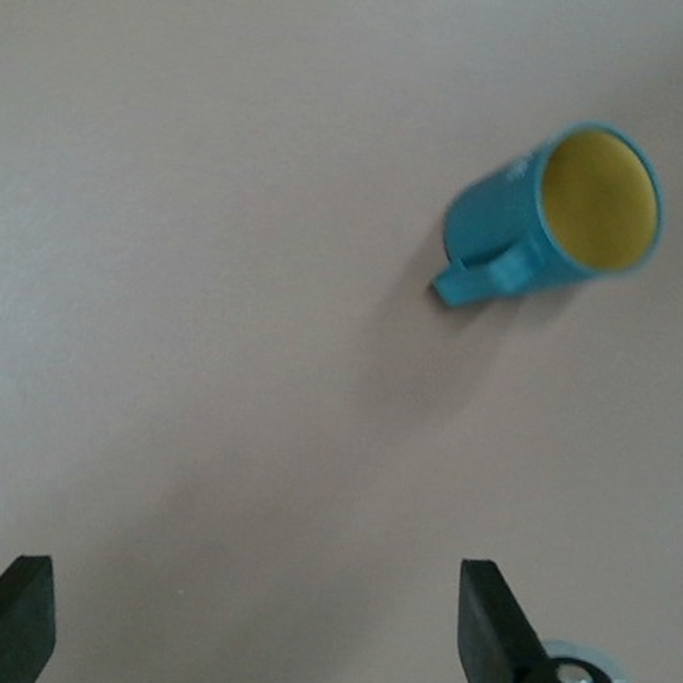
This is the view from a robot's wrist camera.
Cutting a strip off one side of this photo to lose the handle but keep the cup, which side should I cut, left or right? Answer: left
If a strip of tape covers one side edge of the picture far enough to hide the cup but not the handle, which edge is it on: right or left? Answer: right
